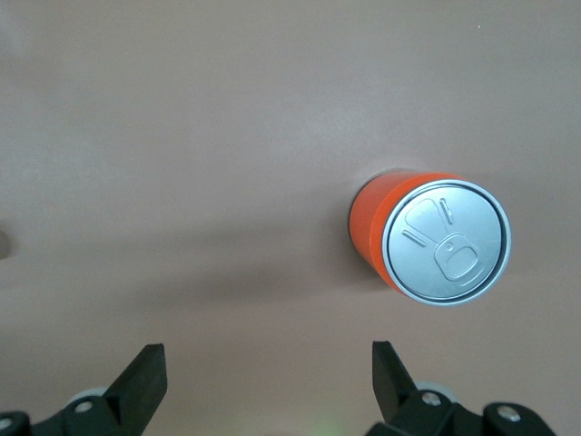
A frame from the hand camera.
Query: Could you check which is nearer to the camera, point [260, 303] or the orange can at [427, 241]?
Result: the orange can at [427, 241]
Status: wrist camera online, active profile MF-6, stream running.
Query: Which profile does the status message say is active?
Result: The active profile is MF-6.
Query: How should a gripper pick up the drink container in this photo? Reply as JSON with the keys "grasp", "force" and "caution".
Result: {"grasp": "close the fingers around opposite sides of the cylindrical body", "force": "gentle but firm", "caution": "avoid denting the thin wall or catching the pull tab"}
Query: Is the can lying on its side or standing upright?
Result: The can is standing upright.
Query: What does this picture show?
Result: An orange can with a silver lid is seen from above on a plain greyish surface, with two dark gripper fingers at the bottom edge.
